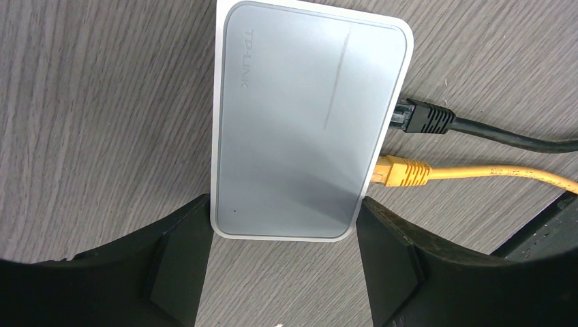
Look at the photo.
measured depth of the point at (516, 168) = 0.161 metres.
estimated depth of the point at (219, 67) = 0.100 metres.
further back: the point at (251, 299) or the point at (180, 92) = The point at (251, 299).
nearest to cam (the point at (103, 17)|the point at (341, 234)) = The point at (103, 17).
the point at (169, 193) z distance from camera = 0.149 metres.
